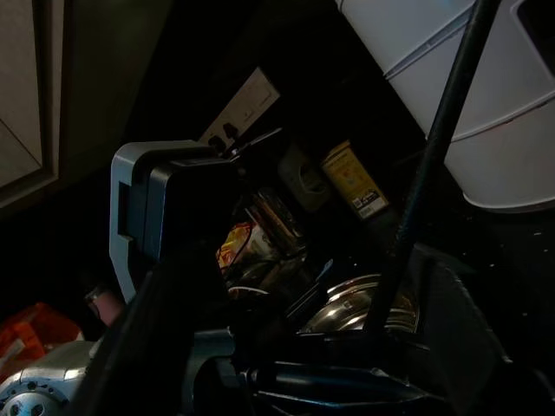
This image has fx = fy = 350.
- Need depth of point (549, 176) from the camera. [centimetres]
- About 34 centimetres
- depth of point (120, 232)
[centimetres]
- About 14 centimetres
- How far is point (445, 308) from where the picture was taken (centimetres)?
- About 8 centimetres
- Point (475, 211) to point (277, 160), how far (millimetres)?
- About 342 millimetres
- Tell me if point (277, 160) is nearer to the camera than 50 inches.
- Yep
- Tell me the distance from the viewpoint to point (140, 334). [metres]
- About 0.07 metres
